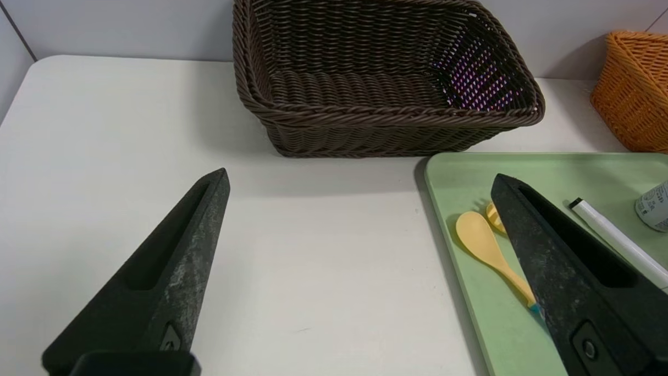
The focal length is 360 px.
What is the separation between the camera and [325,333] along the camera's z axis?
283mm

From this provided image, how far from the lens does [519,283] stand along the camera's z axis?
0.325 metres

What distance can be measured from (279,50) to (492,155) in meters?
0.283

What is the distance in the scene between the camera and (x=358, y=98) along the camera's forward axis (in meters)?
0.438

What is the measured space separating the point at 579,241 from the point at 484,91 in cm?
36.4

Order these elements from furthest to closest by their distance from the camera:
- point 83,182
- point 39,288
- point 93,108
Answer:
point 93,108
point 83,182
point 39,288

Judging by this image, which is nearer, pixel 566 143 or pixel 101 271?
pixel 101 271

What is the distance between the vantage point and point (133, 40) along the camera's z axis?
0.417m

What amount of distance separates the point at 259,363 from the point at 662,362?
0.828ft

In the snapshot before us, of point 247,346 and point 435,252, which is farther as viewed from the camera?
point 435,252

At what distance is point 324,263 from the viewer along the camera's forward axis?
12.54 inches

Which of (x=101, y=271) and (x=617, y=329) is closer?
(x=617, y=329)

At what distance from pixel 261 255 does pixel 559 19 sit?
1.612 ft

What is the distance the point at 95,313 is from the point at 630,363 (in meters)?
0.102

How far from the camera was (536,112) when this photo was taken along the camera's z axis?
0.339m

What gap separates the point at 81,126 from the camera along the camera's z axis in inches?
14.29

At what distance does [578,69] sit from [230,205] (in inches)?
22.31

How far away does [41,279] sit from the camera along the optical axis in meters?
0.273

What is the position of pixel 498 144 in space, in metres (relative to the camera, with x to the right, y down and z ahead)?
(0.210, -0.056, 0.452)

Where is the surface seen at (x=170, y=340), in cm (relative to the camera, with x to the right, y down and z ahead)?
(-3.5, 3.2, 7.4)

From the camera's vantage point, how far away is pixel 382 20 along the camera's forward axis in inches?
16.62

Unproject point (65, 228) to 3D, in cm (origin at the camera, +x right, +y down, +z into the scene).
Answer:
(-23.0, 3.5, 29.9)

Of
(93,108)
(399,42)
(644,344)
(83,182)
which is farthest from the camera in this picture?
(399,42)
